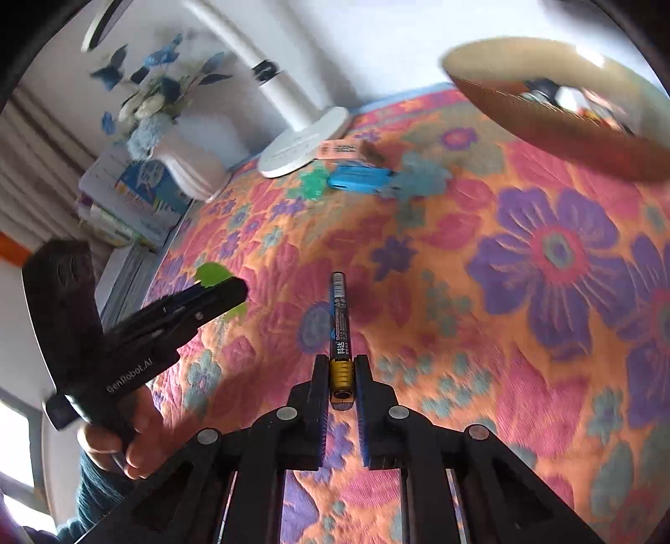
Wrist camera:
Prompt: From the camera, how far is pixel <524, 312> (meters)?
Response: About 0.108 m

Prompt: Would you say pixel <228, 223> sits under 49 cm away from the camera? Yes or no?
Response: Yes

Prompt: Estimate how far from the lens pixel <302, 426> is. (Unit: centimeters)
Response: About 7.3 cm

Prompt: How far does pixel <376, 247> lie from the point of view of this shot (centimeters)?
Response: About 17.8 cm

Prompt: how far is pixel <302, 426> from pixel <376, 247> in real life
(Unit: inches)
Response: About 5.3 in

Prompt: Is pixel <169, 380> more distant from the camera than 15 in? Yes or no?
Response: No

